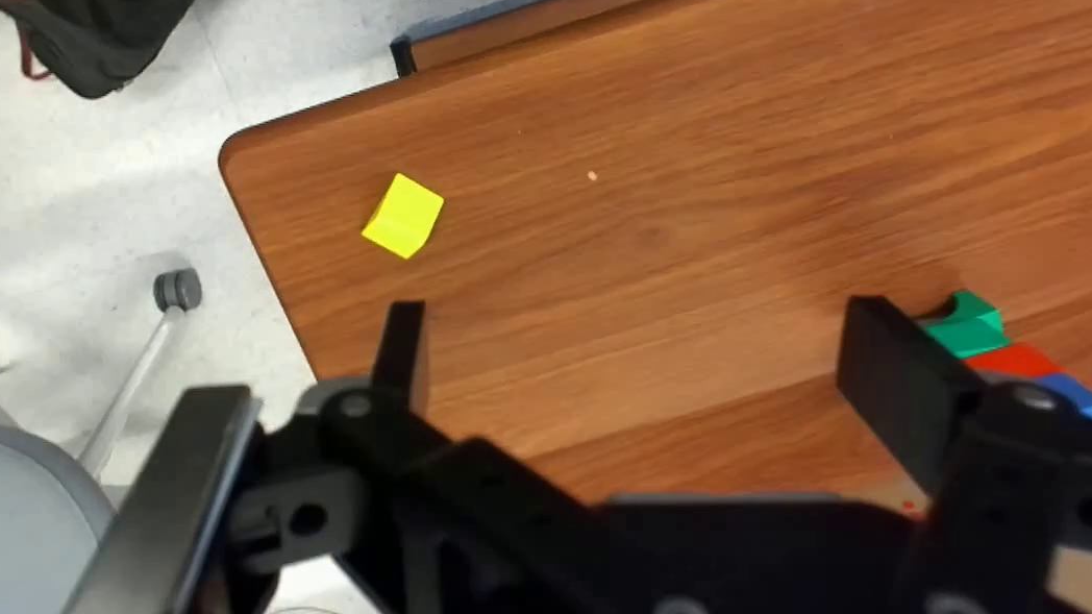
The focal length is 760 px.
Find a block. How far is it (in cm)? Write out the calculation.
Location: (400, 224)
Endpoints: (387, 248), (422, 186)
Size in the image = √((422 - 387)² + (248 - 186)²) = 71 px
True size ≈ 4.1 cm
Distance = focal length × true size / size in the image = 760 × 4.1 / 71 = 43.9 cm
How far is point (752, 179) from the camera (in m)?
0.43
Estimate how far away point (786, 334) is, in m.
0.47
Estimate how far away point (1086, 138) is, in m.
0.43
